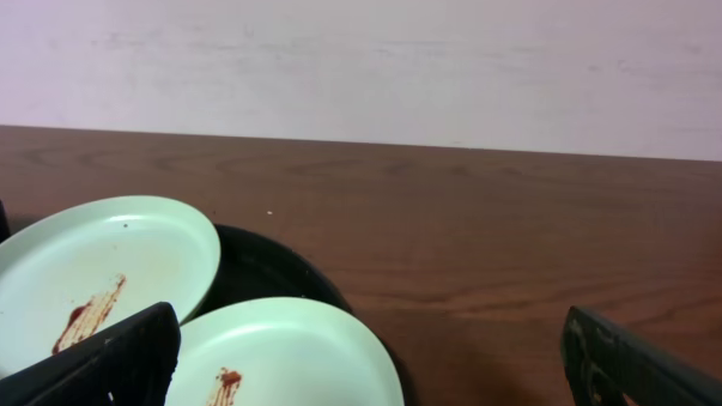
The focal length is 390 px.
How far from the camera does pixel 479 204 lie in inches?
18.55

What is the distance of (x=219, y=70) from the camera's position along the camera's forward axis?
576mm

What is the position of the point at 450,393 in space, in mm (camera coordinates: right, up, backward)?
(60, -128, -261)

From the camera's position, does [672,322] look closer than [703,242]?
Yes

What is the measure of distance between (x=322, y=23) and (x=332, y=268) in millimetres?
354

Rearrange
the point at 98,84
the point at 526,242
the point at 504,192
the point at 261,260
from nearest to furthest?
the point at 261,260
the point at 526,242
the point at 504,192
the point at 98,84

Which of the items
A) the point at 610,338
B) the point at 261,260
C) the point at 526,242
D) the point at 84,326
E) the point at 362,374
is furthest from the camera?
the point at 526,242

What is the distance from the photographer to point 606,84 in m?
0.549

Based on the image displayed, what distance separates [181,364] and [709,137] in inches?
29.64

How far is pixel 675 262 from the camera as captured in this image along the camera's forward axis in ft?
1.262

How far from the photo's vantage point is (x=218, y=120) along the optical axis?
61.7 cm

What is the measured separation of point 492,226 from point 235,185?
0.318 metres

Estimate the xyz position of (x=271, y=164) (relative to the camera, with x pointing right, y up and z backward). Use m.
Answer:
(-0.127, 0.054, -0.551)

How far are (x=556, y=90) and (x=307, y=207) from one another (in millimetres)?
400

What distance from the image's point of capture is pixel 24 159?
0.542 metres

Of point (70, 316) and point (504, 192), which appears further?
point (504, 192)

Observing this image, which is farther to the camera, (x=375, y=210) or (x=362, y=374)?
(x=375, y=210)

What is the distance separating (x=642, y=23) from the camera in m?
0.506

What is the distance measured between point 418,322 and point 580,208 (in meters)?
0.285

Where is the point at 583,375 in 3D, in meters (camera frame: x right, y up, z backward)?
(0.050, -0.039, -0.086)

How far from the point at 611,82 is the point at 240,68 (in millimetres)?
540

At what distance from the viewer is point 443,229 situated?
424 mm

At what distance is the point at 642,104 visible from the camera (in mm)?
560
